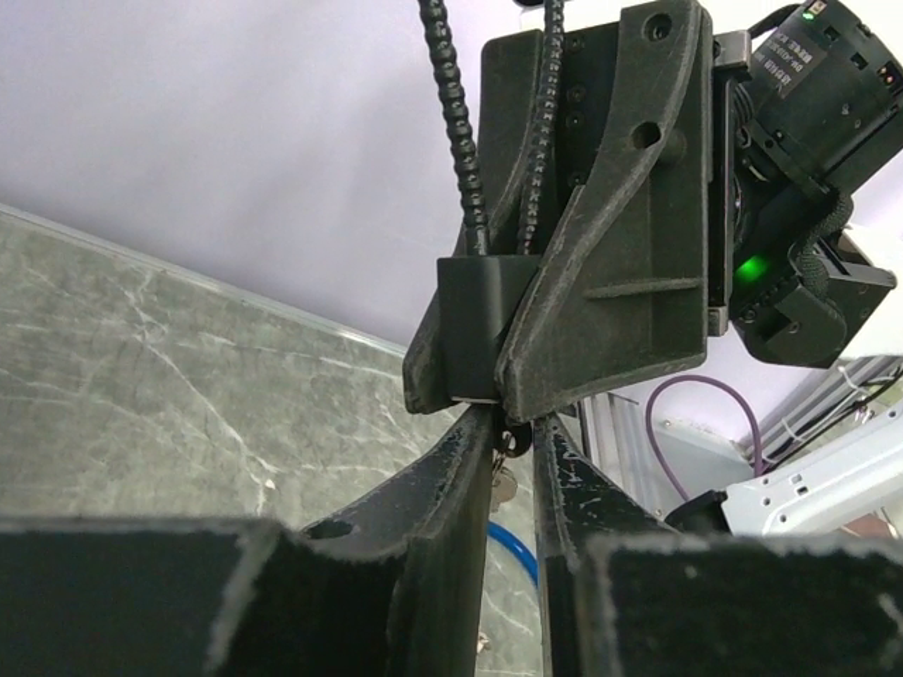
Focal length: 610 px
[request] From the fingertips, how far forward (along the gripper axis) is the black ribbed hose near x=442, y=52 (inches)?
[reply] 1.8
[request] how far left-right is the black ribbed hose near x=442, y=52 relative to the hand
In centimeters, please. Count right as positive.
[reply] -1.4
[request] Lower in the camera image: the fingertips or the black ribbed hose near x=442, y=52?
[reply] the fingertips
